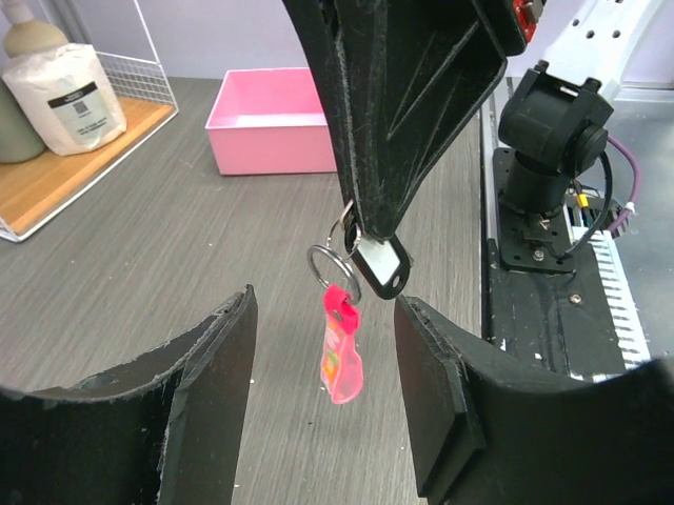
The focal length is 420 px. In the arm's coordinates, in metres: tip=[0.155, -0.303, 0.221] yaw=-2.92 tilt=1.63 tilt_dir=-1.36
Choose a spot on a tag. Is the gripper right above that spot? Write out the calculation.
Tag: pixel (340, 363)
Going straight down, the gripper lands at: (354, 472)
Error right in the image ≈ -0.001 m
Error up in the image ≈ 0.016 m
Image right, in the arm's axes = (cos(yaw), sin(yaw)) = (cos(-2.92), sin(-2.92)) = (-0.976, -0.220)
Image up, in the arm's axes = (-sin(yaw), cos(yaw)) = (0.220, -0.976)
Move = error right × image right + error up × image up = -0.001 × (-0.976, -0.220) + 0.016 × (0.220, -0.976) = (0.004, -0.015) m
Goal = tip + move = (0.155, -0.303) + (0.004, -0.015) = (0.159, -0.318) m
Distance to move = √(0.004² + (-0.015)²) = 0.016 m
Lined up (within 0.02 m)? 0.016 < 0.02, so yes
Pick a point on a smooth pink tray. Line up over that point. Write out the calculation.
Smooth pink tray: pixel (263, 139)
Going straight down, the gripper lands at: (354, 472)
Error right in the image ≈ -0.090 m
Error up in the image ≈ 0.346 m
Image right, in the arm's axes = (cos(yaw), sin(yaw)) = (cos(-2.92), sin(-2.92)) = (-0.976, -0.220)
Image up, in the arm's axes = (-sin(yaw), cos(yaw)) = (0.220, -0.976)
Move = error right × image right + error up × image up = -0.090 × (-0.976, -0.220) + 0.346 × (0.220, -0.976) = (0.164, -0.318) m
Goal = tip + move = (0.155, -0.303) + (0.164, -0.318) = (0.319, -0.621) m
Distance to move = √(0.164² + (-0.318)²) = 0.358 m
Already lined up (within 0.02 m)? 0.358 ≥ 0.02, so no
